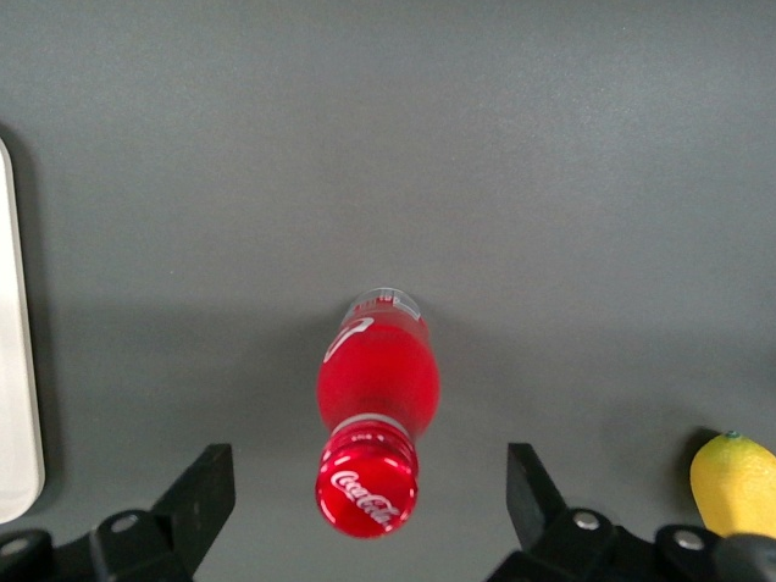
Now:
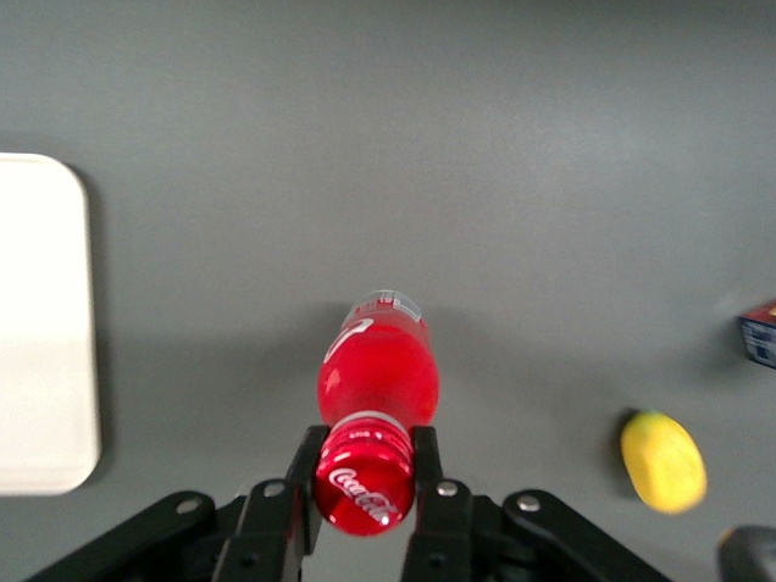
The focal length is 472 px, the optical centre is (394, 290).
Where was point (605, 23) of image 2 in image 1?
out of view
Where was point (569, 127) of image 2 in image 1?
[635, 65]
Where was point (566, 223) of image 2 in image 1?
[628, 193]
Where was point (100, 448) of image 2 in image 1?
[43, 469]
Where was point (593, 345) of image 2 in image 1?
[657, 349]
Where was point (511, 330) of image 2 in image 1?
[554, 329]
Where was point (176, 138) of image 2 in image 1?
[124, 83]
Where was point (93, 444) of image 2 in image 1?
[34, 463]
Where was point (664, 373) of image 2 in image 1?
[747, 385]
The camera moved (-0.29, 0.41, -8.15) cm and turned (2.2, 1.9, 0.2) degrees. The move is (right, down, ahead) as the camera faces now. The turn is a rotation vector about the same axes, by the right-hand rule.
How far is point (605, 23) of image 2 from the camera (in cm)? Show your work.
Match in image 1: out of view, so can't triangulate
Depth ~ 36.6 cm
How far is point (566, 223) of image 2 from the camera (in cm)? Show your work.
Match in image 1: (628, 193)
Lens distortion: small
Corrected for the turn = (628, 193) rotated by (-2.2, -1.9, -0.2) degrees = (607, 212)
Disparity in x = 607 - 566 = 41 px
Pixels from centre = 607 - 394 = 213 px
Depth = (focal length * move right - pixels from centre * move ahead) / disparity = (472 * (-0.29) - 213 * (-8.15)) / 41 = (-136.88 - (-1735.95)) / 41 = 1599.07 / 41 = 39.0 cm
